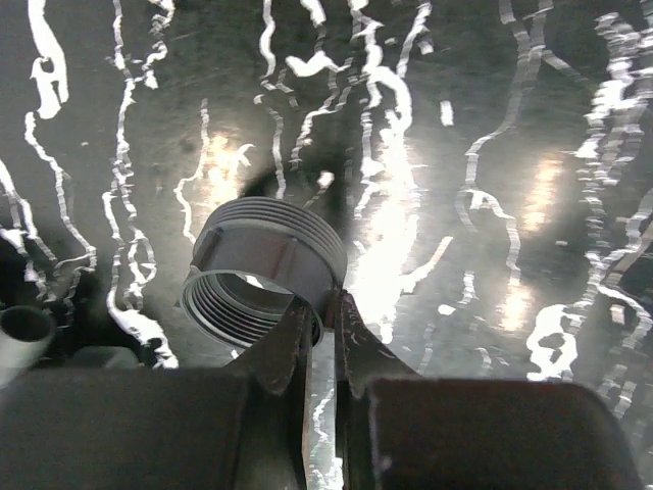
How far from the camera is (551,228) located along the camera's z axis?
18.8 cm

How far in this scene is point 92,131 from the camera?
0.562 feet

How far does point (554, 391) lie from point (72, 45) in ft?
0.657

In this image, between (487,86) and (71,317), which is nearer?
(487,86)

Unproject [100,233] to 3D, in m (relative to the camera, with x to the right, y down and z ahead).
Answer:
(-0.108, -0.007, 0.187)

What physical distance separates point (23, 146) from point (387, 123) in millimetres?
160

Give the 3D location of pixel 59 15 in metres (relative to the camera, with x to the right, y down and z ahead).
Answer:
(-0.107, -0.093, 0.156)

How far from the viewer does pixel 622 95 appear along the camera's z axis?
16.9 cm

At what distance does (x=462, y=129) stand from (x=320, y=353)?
12.9 centimetres

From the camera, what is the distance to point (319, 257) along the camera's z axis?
5.47 inches

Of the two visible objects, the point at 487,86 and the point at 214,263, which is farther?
the point at 487,86

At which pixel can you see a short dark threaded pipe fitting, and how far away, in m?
(260, 265), 0.125 m

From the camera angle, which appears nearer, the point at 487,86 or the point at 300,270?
the point at 300,270

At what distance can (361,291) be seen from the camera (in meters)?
0.198

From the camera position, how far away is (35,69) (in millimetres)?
163

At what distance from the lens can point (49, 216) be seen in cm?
18.4

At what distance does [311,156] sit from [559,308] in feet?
0.484

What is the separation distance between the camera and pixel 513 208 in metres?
0.185
